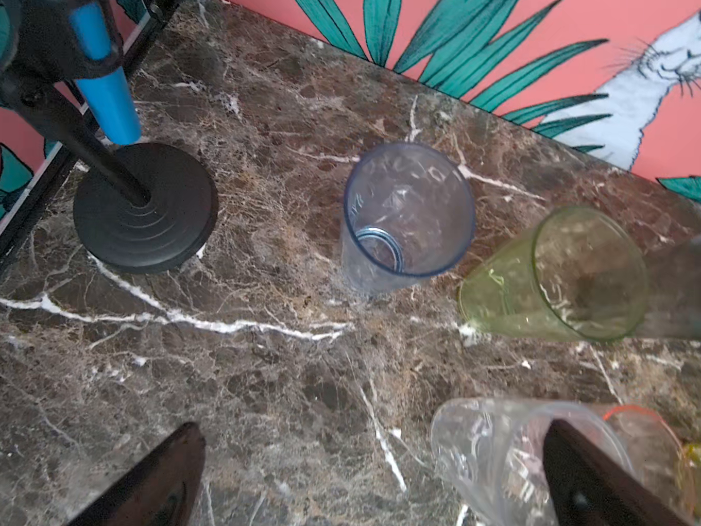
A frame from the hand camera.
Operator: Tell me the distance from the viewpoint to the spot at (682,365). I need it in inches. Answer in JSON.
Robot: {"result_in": 14}
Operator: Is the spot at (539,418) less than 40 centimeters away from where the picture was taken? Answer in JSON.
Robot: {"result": true}
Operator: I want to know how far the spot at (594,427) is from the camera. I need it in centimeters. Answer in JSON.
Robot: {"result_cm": 19}
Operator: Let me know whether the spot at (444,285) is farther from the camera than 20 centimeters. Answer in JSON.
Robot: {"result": true}
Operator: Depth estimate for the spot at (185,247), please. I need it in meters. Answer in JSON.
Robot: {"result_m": 0.31}
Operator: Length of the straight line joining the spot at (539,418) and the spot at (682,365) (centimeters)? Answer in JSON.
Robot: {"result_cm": 31}
